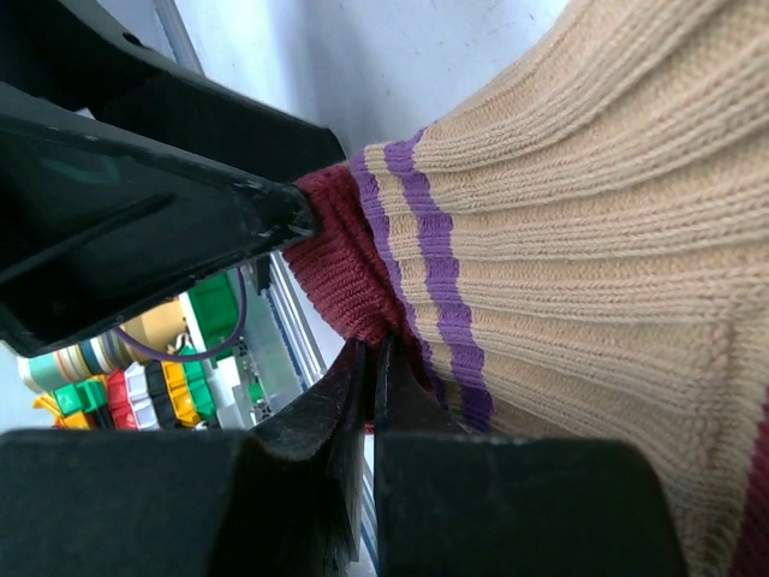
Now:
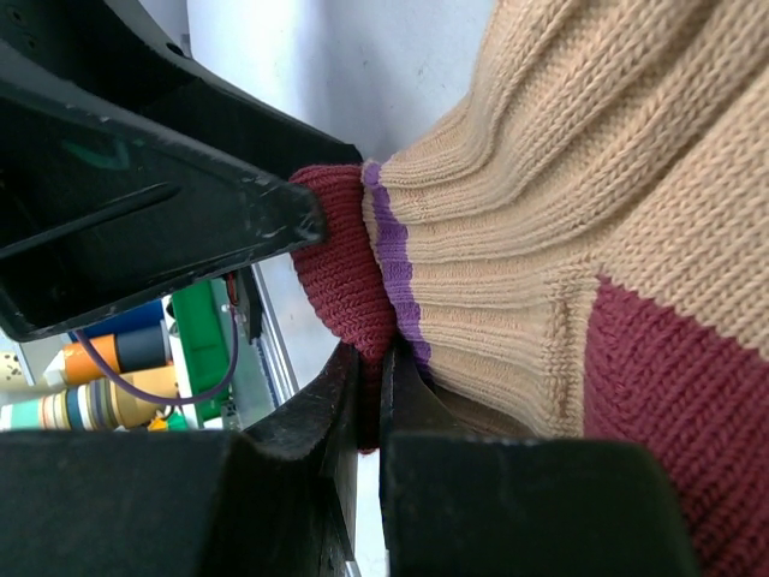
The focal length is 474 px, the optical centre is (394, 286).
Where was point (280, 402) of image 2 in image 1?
[297, 355]
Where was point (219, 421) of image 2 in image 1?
[231, 360]
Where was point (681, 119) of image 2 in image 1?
out of view
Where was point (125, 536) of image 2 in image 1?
on the gripper
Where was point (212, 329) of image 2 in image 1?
hidden
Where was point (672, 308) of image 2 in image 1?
out of view
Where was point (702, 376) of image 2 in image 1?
out of view
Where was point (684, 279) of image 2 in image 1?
out of view
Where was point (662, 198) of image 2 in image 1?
out of view
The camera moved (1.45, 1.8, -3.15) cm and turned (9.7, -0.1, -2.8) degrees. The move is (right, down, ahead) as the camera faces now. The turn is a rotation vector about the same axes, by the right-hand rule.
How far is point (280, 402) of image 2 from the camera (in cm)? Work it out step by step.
Same point in image 1: (297, 355)
Lens distortion: small
Without the rotation = (297, 355) rotated by (-9.7, 0.1, 2.8) degrees = (289, 435)
Disparity in y = 435 - 402 = 33 px
Pixels from centre = 435 - 286 = 149 px
Depth = (focal length · move down - pixels from centre · move ahead) / disparity = (474 · 1.8 - 149 · (-3.15)) / 33 = (853.2 - (-469.35)) / 33 = 1322.55 / 33 = 40.1 cm
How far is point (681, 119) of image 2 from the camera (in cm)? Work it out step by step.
Same point in image 1: out of view, so can't triangulate
Depth by eye ≈ 5.8 cm
